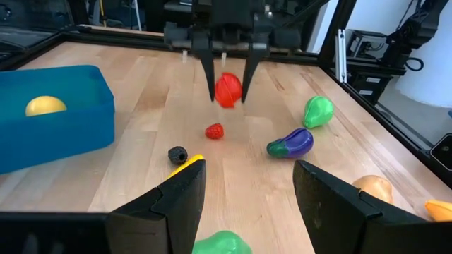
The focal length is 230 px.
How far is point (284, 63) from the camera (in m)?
0.668
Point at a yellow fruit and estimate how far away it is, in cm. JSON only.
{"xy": [372, 184], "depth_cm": 25.3}
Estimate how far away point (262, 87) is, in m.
0.513
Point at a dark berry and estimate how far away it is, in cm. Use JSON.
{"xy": [178, 155], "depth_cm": 27.8}
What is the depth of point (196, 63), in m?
0.571
